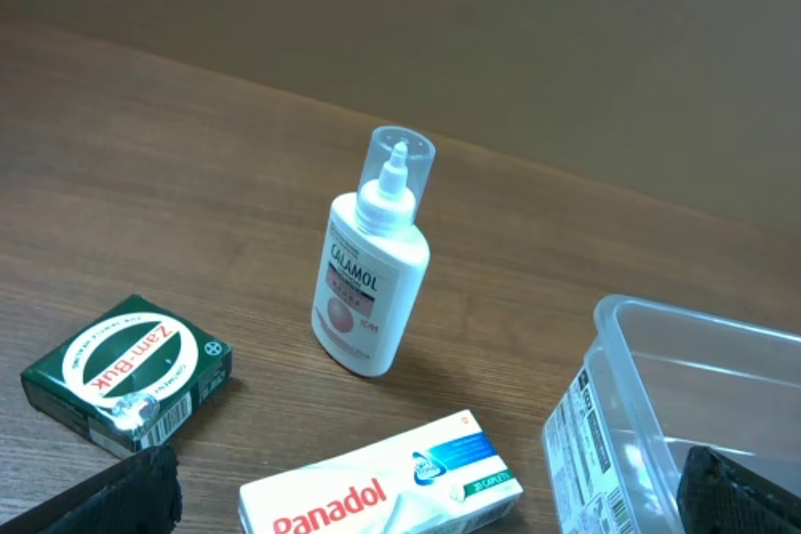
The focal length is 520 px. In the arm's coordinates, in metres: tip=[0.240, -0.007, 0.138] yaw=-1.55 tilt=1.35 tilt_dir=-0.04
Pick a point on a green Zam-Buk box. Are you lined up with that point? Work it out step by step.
Green Zam-Buk box: at (123, 382)
Spot straight below the gripper: below the image
Error right in the image ~ -0.108 m
Error up in the image ~ 0.098 m
Image right, in the arm's axes = (cos(yaw), sin(yaw)) = (cos(-1.55), sin(-1.55)) = (0.021, -1.000)
Image up, in the arm's axes = (-sin(yaw), cos(yaw)) = (1.000, 0.021)
Move = error right * image right + error up * image up = -0.108 * (0.021, -1.000) + 0.098 * (1.000, 0.021) = (0.096, 0.110) m
Goal = tip + move = (0.240, -0.007) + (0.096, 0.110) = (0.336, 0.103) m
Length of the move = sqrt(0.096**2 + 0.110**2) = 0.146 m
Lined up (within 0.02 m)? 0.146 >= 0.02, so no
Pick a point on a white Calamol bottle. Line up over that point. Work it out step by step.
White Calamol bottle: at (376, 255)
Spot straight below the gripper: below the image
Error right in the image ~ -0.011 m
Error up in the image ~ 0.150 m
Image right, in the arm's axes = (cos(yaw), sin(yaw)) = (cos(-1.55), sin(-1.55)) = (0.021, -1.000)
Image up, in the arm's axes = (-sin(yaw), cos(yaw)) = (1.000, 0.021)
Move = error right * image right + error up * image up = -0.011 * (0.021, -1.000) + 0.150 * (1.000, 0.021) = (0.150, 0.014) m
Goal = tip + move = (0.240, -0.007) + (0.150, 0.014) = (0.390, 0.007) m
Length of the move = sqrt(0.150**2 + 0.014**2) = 0.151 m
Lined up already (within 0.02 m)? 0.151 >= 0.02, so no
